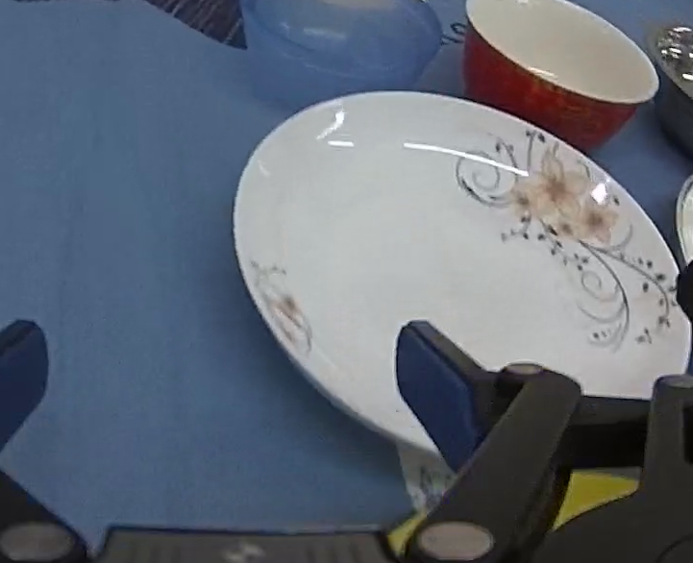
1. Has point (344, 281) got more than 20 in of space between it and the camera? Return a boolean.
false
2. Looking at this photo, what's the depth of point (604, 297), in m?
Roughly 0.291 m.
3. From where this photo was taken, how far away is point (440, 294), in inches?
Maybe 11.1 in.
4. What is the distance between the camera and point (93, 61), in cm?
I'd estimate 33.3 cm.
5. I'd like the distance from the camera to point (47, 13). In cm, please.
About 35.1 cm.
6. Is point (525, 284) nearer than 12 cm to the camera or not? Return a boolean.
false
